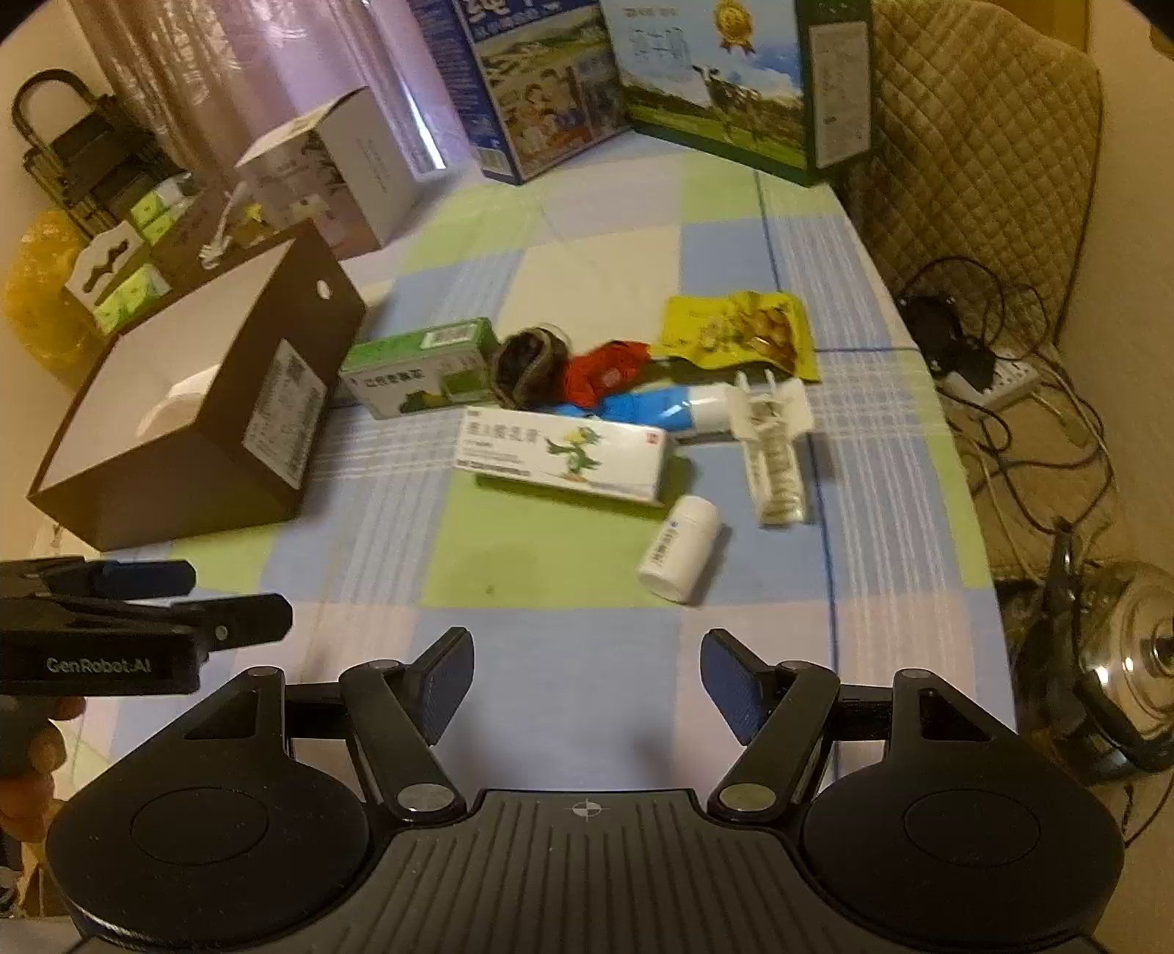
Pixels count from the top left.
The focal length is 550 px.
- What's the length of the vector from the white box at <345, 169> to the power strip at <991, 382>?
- 0.830 m
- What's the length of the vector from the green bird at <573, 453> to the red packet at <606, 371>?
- 0.071 m
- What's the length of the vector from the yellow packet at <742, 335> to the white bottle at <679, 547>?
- 0.157 m
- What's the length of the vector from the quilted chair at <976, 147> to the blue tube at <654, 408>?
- 0.611 m
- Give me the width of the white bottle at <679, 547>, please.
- 0.027 m
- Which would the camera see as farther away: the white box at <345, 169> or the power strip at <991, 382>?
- The power strip
